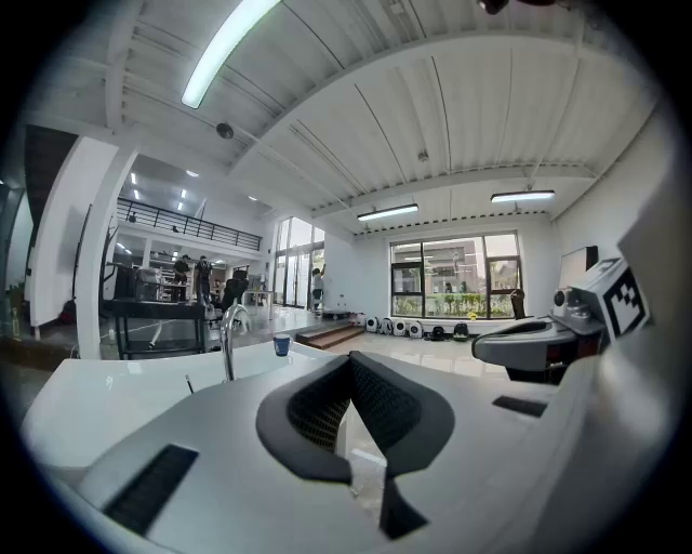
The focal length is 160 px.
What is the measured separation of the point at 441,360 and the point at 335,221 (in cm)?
356.8

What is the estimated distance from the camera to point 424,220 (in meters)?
3.595

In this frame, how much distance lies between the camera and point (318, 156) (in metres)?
1.768

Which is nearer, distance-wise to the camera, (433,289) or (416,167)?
(416,167)

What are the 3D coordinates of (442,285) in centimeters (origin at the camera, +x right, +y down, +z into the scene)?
(240.1, 24.9, 381.0)

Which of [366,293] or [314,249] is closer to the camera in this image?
[366,293]

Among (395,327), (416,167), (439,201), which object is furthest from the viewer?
(395,327)

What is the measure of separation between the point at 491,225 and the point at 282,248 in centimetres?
643.7

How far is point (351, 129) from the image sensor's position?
1380 millimetres

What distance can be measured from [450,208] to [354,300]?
10.832 feet

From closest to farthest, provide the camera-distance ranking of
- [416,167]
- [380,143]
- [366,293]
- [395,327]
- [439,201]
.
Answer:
[380,143] < [416,167] < [439,201] < [395,327] < [366,293]

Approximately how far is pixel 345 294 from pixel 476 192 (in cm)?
395.2

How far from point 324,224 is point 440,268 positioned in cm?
308.8

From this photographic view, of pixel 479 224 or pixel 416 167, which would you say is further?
pixel 479 224

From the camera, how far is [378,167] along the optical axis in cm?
196.9

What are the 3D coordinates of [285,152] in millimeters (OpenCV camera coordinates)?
(-758, -1506, 1645)

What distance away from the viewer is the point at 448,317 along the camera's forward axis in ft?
11.996

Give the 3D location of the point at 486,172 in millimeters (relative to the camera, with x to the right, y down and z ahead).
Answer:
(1904, -1422, 1632)

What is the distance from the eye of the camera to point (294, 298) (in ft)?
18.132

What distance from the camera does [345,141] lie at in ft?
5.051

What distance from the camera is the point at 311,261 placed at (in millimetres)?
5415

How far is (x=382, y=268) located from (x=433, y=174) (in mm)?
2664

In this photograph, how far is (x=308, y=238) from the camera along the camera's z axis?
18.301 feet
